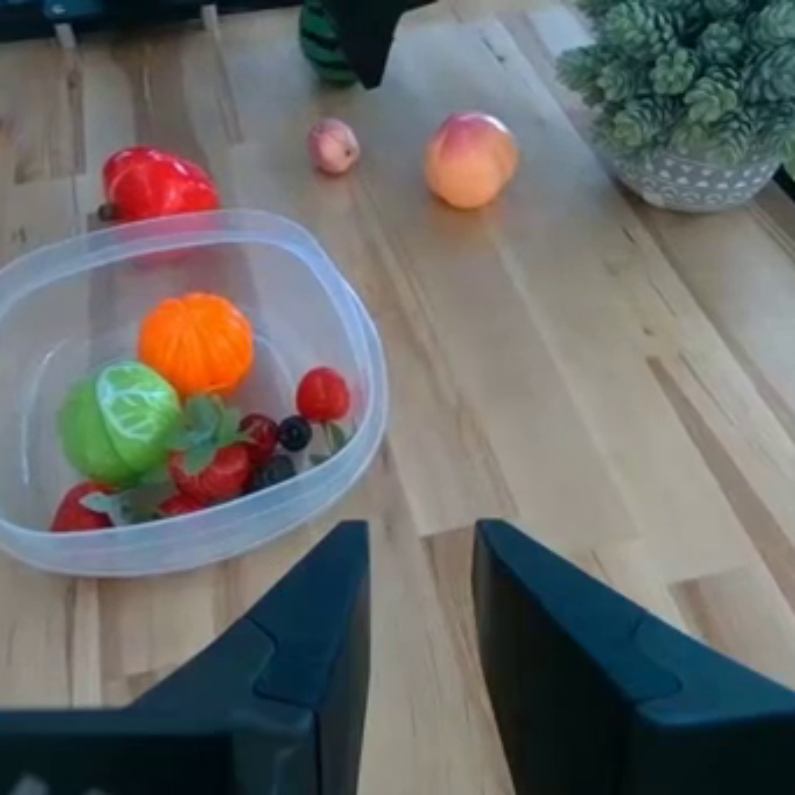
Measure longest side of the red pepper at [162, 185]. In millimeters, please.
approximately 56 mm
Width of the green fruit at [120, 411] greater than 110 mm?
no
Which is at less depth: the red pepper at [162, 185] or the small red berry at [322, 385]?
the small red berry
